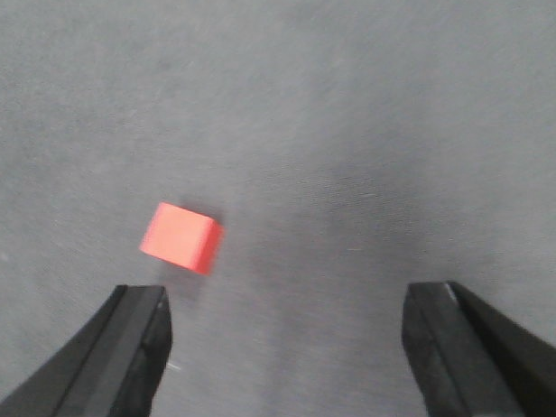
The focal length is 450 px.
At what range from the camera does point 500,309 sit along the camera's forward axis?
0.28 meters

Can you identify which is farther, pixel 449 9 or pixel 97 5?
pixel 97 5

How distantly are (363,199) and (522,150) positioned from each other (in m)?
0.12

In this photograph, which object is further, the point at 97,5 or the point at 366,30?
the point at 97,5

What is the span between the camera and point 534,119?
1.042 feet

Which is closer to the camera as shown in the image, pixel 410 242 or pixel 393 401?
pixel 393 401

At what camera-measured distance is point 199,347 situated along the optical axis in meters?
0.30

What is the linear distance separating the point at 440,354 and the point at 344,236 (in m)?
0.22

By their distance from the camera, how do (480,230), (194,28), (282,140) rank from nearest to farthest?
(480,230) < (282,140) < (194,28)

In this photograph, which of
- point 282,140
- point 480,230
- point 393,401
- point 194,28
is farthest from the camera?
point 194,28

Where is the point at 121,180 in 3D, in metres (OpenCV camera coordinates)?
(-0.119, -0.022, 0.341)

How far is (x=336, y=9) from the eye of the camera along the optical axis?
36.7cm

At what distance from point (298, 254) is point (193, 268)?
0.238 feet

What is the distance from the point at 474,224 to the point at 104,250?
259 millimetres

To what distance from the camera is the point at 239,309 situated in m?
0.30

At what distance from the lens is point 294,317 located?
298mm

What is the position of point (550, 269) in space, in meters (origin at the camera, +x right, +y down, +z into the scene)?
(0.173, 0.039, 0.286)

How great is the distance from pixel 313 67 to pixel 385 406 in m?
0.25

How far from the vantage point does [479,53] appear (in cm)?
33.9

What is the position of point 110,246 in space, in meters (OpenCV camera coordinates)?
(-0.121, 0.028, 0.326)

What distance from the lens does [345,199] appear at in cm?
31.8

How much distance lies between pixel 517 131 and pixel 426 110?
6.4 centimetres

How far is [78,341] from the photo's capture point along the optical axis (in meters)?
0.10
